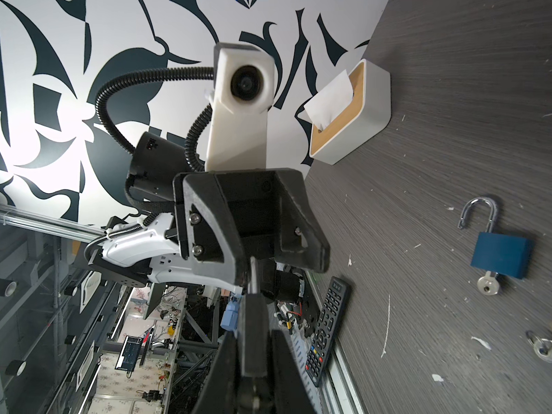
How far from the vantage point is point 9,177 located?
59.2 cm

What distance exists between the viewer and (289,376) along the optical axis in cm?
6.8

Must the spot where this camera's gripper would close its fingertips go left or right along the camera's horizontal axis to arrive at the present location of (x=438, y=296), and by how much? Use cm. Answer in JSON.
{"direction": "right", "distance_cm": 19.7}

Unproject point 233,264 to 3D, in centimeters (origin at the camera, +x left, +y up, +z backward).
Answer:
(2.2, -2.6, -11.2)

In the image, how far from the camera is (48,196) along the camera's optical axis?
2.093ft

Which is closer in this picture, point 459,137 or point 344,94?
point 459,137

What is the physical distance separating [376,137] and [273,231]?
35.8 cm

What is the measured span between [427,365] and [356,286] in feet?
0.454

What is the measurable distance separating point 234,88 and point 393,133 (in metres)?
0.358

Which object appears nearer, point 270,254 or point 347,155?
point 270,254

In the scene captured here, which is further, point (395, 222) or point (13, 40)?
point (13, 40)

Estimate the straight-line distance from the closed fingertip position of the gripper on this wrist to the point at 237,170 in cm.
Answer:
11.1

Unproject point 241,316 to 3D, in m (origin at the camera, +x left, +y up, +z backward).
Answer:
(0.013, -0.037, -0.083)

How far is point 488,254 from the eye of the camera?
0.245 m

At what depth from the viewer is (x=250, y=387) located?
0.066m

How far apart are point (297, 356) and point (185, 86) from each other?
662 millimetres

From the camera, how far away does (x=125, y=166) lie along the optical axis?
25.39 inches

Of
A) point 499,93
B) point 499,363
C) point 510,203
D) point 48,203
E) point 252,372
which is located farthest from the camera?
point 48,203

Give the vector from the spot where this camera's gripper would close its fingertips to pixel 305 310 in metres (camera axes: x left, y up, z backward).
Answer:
(-0.070, -0.156, -0.409)

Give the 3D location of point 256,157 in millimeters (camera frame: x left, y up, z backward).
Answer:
(17, 35, -177)

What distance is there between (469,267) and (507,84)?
19.6 cm

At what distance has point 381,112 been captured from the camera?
431 mm

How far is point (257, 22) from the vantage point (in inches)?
22.35

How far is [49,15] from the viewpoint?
0.471 meters

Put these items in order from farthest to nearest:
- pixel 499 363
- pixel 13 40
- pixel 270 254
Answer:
pixel 13 40, pixel 499 363, pixel 270 254

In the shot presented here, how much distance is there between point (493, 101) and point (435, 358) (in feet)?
0.916

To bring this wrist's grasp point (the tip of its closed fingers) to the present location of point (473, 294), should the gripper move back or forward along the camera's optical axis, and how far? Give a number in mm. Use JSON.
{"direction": "forward", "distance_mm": 165}
